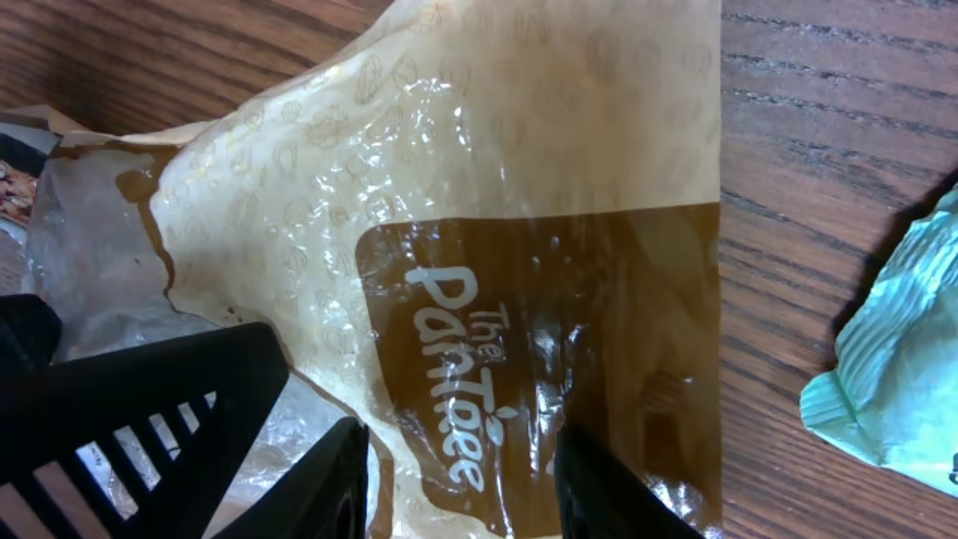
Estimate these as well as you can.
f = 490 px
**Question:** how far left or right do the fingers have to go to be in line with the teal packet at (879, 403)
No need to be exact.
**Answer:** Right 8 centimeters

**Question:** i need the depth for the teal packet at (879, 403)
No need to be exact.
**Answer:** Approx. 10 centimeters

